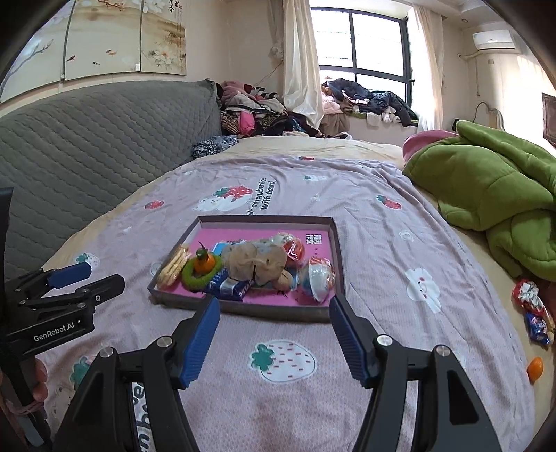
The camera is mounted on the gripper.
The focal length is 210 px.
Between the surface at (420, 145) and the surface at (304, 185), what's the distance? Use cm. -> about 49.8 centimeters
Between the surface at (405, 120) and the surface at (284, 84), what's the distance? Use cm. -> about 158.5 centimeters
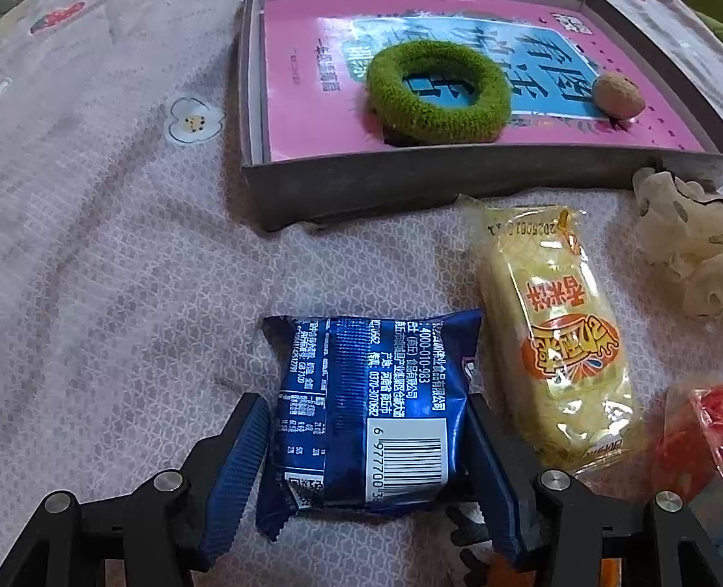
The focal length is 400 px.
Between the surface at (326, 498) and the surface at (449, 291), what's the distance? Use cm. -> about 8.3 centimeters
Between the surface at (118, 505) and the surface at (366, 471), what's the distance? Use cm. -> about 6.3 centimeters
